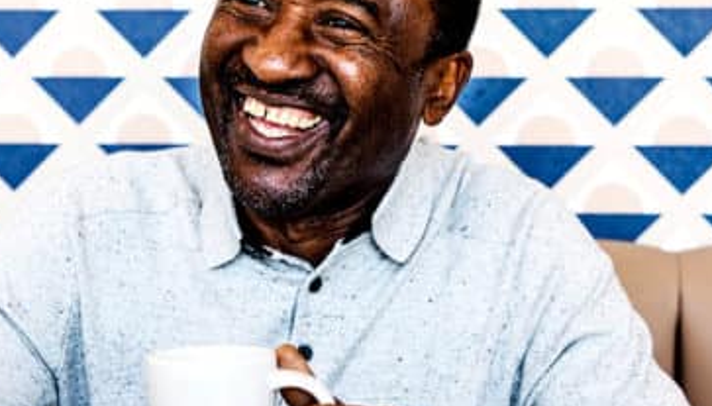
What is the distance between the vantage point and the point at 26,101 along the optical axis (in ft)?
6.41

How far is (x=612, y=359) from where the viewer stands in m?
1.35

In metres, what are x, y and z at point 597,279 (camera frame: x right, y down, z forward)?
(0.24, 0.08, 1.42)

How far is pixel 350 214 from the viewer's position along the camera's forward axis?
1479mm

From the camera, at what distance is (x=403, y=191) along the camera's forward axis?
1.47 m

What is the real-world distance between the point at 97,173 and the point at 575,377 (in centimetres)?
54

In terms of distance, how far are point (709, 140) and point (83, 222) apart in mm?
872

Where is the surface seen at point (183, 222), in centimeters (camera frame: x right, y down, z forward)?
(-18, 2, 144)

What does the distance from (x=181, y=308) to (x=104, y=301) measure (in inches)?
3.0

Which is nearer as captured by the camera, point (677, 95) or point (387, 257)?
point (387, 257)

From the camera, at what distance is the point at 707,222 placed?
6.21ft

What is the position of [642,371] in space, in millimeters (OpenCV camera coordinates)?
(272, 160, 1337)

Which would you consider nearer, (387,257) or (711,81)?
(387,257)

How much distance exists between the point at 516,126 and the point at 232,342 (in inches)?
25.7

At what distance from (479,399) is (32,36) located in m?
0.89

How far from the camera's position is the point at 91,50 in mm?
1940

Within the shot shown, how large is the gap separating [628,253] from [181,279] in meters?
0.59

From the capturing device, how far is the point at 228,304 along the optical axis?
1.41m

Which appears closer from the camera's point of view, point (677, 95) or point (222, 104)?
point (222, 104)

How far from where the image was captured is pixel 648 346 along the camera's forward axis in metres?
1.38

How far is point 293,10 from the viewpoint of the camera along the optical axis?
1.43 metres
